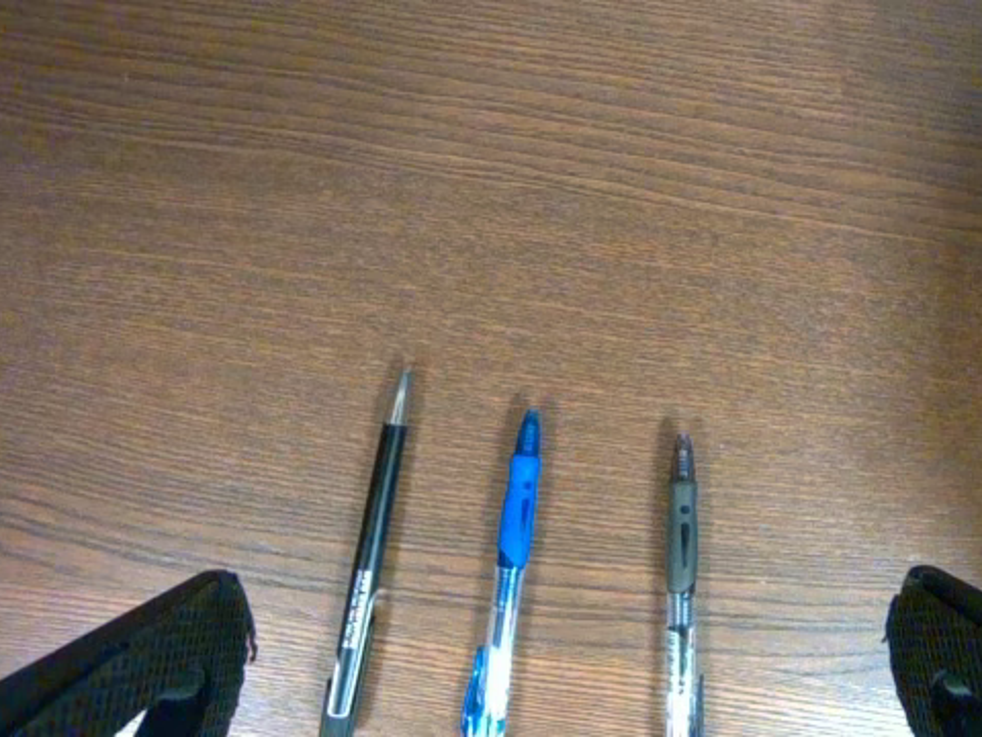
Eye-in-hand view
**L/R offset to the black pen @ (359, 617) from the tips?**
left by 81 millimeters

**Along the direction of approach, how far does the grey pen @ (682, 525) lie ahead of the tips?**
approximately 124 millimeters

**How far are the fingers' ends from the blue pen @ (489, 676)?**
approximately 170 millimeters

**I'm the arm. In my wrist camera, how far is the black pen @ (359, 617) above or below where I'm pointing?**
down by 115 millimeters

**Relative to the gripper, how far over to the left or right is the grey pen @ (682, 525)?**
right by 38 millimeters

**Please estimate how far the black pen @ (359, 617) lies ahead of the gripper tips along its pointing axis.**
approximately 106 millimeters

